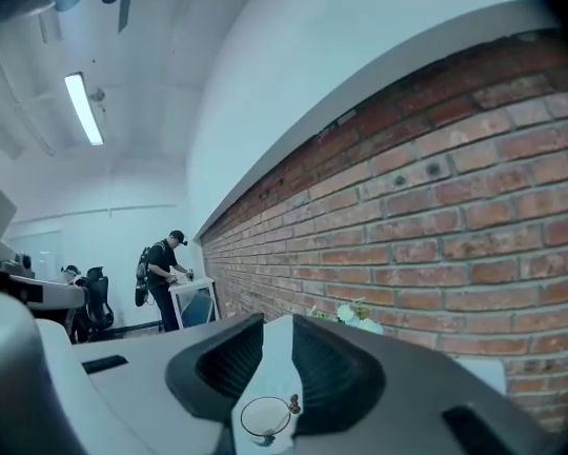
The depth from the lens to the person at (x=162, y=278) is 172.5 cm.
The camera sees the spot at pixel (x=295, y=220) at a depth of 65.1 cm.
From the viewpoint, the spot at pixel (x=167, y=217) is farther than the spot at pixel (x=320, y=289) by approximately 191.9 cm.
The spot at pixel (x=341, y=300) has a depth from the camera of 48.5 cm.
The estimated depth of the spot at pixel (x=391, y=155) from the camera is 34.7 cm.
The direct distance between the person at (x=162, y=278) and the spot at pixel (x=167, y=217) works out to 124.5 cm.
